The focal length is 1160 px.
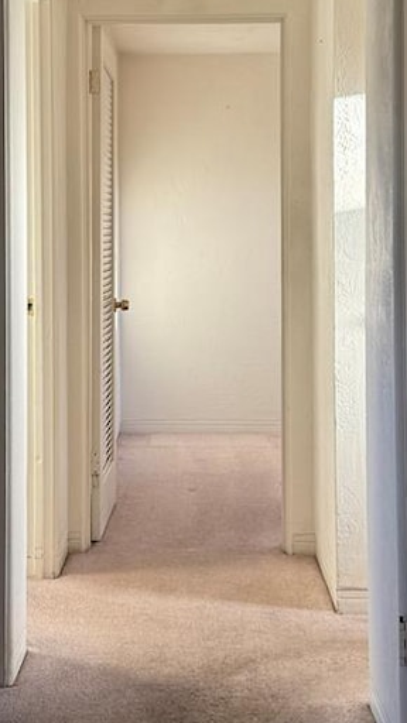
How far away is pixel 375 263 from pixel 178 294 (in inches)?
169

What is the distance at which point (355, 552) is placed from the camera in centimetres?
374

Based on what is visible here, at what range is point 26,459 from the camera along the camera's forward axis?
3451 mm

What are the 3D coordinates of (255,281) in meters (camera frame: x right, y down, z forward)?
(0.31, -0.48, 7.00)

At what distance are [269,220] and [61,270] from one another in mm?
2998

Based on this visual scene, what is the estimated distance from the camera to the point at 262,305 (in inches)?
276

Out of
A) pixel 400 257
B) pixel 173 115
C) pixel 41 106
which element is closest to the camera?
pixel 400 257

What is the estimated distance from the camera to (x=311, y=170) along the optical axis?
4218mm

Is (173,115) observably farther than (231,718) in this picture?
Yes

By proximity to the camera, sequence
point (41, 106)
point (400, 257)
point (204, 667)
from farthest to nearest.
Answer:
1. point (41, 106)
2. point (204, 667)
3. point (400, 257)

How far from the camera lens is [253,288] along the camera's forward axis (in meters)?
7.00

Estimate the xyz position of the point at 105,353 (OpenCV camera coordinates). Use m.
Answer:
(-0.40, -0.03, 4.74)

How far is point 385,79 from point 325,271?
1.34 m

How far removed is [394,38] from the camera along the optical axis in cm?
244

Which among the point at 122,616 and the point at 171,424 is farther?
the point at 171,424

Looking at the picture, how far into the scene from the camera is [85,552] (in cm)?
437

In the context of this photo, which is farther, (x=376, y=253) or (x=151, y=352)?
(x=151, y=352)

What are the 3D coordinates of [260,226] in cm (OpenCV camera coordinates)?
(34, -82, 697)

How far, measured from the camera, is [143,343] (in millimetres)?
7033

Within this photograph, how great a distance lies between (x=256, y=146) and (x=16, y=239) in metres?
4.02

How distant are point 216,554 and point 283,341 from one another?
82cm

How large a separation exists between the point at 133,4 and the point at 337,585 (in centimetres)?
216

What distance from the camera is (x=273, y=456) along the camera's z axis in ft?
20.6
